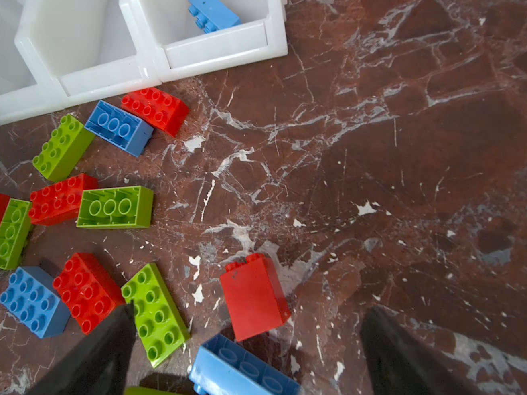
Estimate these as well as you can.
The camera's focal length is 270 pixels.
### After turning the image 90 degrees clockwise, is the blue studded plastic brick located at (31,298) above or below the blue lego located at (215,17)?
Above

### To crop this photo so the blue lego located at (215,17) stays in but the blue studded plastic brick located at (31,298) is cut off, which side should I trim from, left or right?
Left

